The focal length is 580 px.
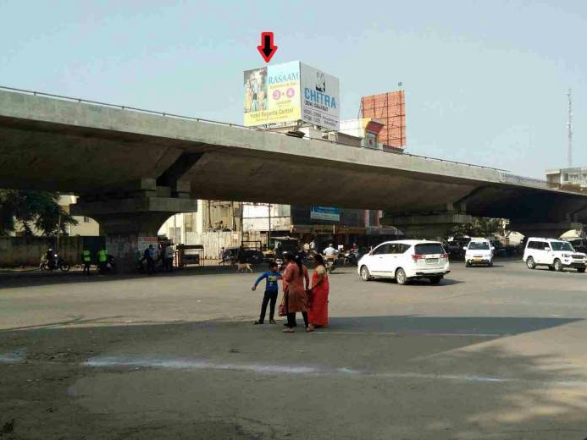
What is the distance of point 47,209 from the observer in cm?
5532

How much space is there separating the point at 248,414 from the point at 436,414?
6.38ft

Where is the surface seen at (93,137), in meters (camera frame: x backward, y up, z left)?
(-27.53, 3.90, 9.44)

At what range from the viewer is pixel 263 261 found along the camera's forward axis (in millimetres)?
47535

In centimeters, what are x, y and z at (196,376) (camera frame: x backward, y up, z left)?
(-795, -213, 132)

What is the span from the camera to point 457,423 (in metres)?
5.65

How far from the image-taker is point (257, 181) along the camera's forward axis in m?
38.4

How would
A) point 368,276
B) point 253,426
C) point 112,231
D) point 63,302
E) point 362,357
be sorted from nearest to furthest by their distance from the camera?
point 253,426 < point 362,357 < point 63,302 < point 368,276 < point 112,231

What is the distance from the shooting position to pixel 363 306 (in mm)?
16935

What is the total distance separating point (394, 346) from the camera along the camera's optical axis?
33.1 feet

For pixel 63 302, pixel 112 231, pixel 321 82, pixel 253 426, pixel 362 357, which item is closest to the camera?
pixel 253 426

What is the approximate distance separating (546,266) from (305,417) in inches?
1406

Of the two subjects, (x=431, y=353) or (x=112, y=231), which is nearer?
(x=431, y=353)

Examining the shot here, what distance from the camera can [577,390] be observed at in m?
6.83

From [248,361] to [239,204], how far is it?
180ft

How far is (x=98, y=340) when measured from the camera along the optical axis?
438 inches

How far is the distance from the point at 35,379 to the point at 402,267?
1803 centimetres

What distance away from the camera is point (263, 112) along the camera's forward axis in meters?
62.9

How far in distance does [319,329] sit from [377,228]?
5815 cm

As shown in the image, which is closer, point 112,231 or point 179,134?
point 179,134

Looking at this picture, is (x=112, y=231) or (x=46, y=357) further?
(x=112, y=231)

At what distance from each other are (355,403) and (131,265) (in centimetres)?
3022

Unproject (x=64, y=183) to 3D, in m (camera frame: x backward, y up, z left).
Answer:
(-32.77, 2.07, 12.85)
